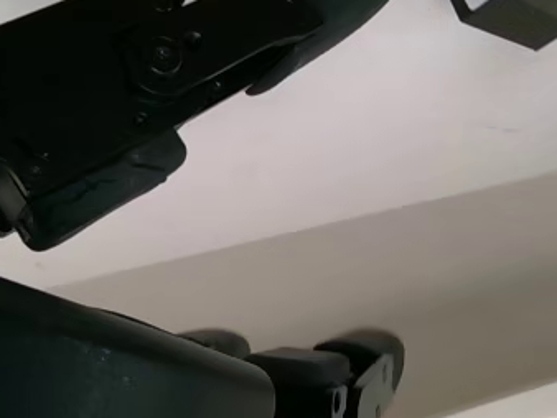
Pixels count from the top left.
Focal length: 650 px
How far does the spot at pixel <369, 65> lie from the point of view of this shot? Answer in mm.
Somewhere near 444 mm.
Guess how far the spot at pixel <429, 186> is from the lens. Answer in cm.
Close to 76.1 cm.
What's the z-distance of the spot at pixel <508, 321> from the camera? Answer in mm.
Looks like 1102 mm.
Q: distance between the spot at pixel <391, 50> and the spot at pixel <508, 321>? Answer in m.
Close to 0.789 m.
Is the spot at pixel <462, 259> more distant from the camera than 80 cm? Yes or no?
Yes
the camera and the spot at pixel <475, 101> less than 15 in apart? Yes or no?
No
